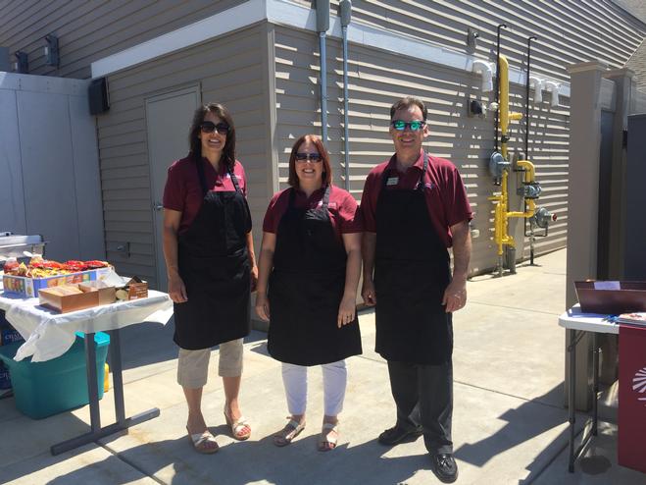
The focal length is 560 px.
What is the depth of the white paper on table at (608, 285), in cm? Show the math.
Opposite edges: (593, 285), (620, 285)
Physical size ≈ 11.9 cm
Size in the image = 620 − 593 = 27 px
Distance from the camera = focal length × physical size / size in the image = 560 × 11.9 / 27 = 246.8 cm
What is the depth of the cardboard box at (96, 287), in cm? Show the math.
Opposite edges: (80, 288), (116, 288)
Physical size ≈ 19.0 cm
Size in the image = 116 − 80 = 36 px
Distance from the camera = focal length × physical size / size in the image = 560 × 19.0 / 36 = 295.6 cm
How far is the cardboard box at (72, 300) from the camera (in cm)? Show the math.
Opposite edges: (40, 302), (98, 294)
Physical size ≈ 29.6 cm
Size in the image = √((98 − 40)² + (302 − 294)²) = 59 px
Distance from the camera = focal length × physical size / size in the image = 560 × 29.6 / 59 = 280.9 cm
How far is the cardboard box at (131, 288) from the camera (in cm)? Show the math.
Opposite edges: (116, 289), (148, 289)
Physical size ≈ 17.5 cm
Size in the image = 148 − 116 = 32 px
Distance from the camera = focal length × physical size / size in the image = 560 × 17.5 / 32 = 306.2 cm
